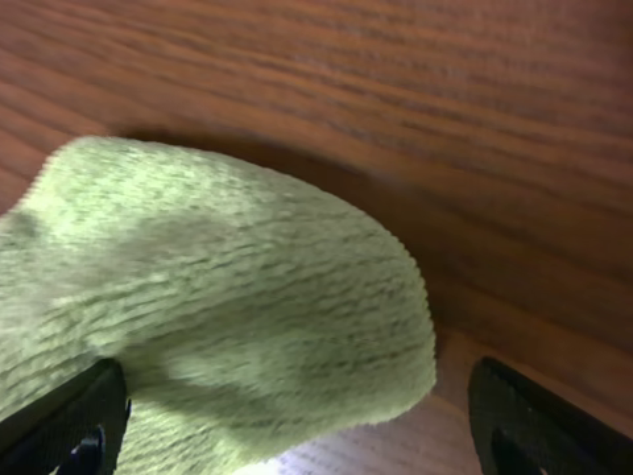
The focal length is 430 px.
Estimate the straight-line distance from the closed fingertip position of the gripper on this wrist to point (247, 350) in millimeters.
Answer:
18

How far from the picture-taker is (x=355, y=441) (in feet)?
0.443

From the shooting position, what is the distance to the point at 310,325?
11.0cm

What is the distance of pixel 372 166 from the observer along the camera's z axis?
0.138m

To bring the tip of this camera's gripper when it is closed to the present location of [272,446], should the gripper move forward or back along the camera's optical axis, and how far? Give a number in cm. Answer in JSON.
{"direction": "forward", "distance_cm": 1.9}

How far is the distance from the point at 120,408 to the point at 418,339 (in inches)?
3.01

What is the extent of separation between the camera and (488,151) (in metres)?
0.131

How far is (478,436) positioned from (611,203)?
77 mm

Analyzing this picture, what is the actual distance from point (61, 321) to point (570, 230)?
0.139 metres

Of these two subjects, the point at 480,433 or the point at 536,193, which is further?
the point at 536,193

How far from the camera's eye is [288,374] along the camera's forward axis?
0.361 ft

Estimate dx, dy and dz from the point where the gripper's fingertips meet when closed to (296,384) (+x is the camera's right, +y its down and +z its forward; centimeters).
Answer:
(0.0, 0.4, 1.6)

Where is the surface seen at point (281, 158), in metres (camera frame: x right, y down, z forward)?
(-0.012, -0.027, 0.145)

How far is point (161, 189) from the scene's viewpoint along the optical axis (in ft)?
0.415

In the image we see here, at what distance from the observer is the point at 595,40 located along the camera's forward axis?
127mm

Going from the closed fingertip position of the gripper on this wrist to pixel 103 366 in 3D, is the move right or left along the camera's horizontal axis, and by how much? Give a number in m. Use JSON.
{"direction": "left", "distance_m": 0.039}

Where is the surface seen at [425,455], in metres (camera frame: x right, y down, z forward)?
(0.032, 0.066, 0.130)

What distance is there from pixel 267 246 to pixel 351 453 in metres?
0.074

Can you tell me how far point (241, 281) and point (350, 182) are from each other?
0.053m

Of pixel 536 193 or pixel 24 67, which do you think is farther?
pixel 24 67

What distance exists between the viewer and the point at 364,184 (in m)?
0.139

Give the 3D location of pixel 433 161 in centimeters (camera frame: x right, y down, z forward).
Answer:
(3.6, -2.3, 13.5)

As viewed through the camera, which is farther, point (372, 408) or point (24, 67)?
point (24, 67)

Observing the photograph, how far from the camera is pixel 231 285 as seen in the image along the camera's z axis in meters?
0.106

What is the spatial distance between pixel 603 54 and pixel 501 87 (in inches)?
1.10

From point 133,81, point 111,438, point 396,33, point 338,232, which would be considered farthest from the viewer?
point 133,81

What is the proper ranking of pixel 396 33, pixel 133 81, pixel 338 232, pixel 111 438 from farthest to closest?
pixel 133 81 > pixel 396 33 > pixel 338 232 > pixel 111 438
